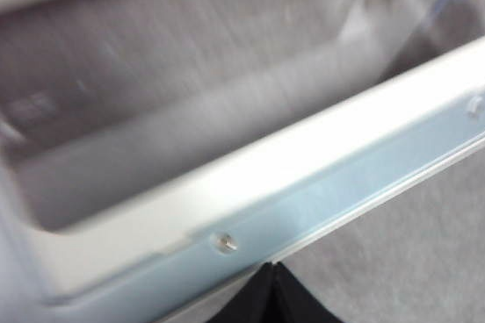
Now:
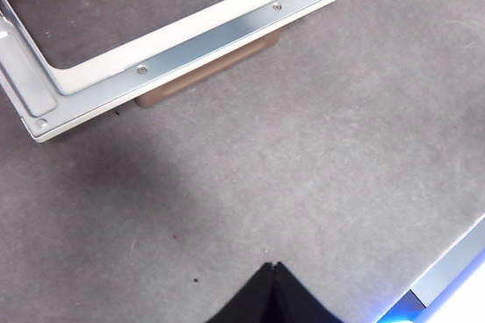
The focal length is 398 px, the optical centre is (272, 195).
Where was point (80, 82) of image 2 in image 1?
[100, 270]
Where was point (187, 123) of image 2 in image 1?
hidden
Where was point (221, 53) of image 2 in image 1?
[373, 206]
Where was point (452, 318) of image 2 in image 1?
out of view
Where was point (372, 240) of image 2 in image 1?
out of view
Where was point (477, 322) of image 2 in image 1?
out of view
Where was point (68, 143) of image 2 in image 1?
out of view
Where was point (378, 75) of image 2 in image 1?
out of view
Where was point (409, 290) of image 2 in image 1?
out of view
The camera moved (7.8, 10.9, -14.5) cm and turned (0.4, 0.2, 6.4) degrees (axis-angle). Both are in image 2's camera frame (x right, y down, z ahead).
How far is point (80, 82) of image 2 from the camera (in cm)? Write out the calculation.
Same point in image 1: (100, 270)
Lens distortion: small
Corrected for the turn = (100, 270) rotated by (-0.4, -0.2, -6.4) degrees = (108, 292)
Disparity in y = 292 - 82 = 210 px
Pixels from centre = 292 - 195 = 97 px
Depth = (focal length · move down - pixels from centre · move ahead) / disparity = (398 · 10.9 - 97 · (-14.5)) / 210 = (4338.2 - (-1406.5)) / 210 = 5744.7 / 210 = 27.4 cm
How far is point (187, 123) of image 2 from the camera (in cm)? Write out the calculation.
Same point in image 1: hidden, so can't triangulate
Depth ≈ 33.0 cm
